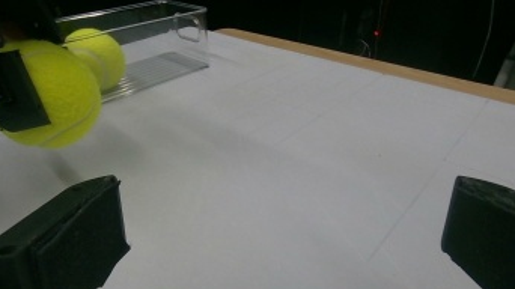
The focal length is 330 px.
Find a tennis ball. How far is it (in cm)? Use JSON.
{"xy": [63, 82], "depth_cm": 18.6}
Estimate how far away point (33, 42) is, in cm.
18.8
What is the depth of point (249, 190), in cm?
23.9
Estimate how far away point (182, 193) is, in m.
0.239
